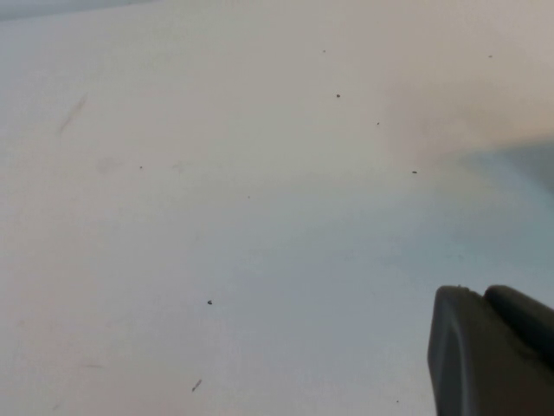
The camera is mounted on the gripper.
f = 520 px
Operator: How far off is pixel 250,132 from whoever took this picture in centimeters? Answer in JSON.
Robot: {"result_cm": 40.9}
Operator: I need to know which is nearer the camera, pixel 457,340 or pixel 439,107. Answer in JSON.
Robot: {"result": "pixel 457,340"}
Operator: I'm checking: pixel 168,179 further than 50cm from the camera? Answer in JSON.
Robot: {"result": false}
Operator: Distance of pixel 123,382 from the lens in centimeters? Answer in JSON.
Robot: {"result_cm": 27.7}
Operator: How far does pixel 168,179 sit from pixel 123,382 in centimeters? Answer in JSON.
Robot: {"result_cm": 15.6}
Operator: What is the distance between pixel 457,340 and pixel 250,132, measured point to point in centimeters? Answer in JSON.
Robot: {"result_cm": 33.4}
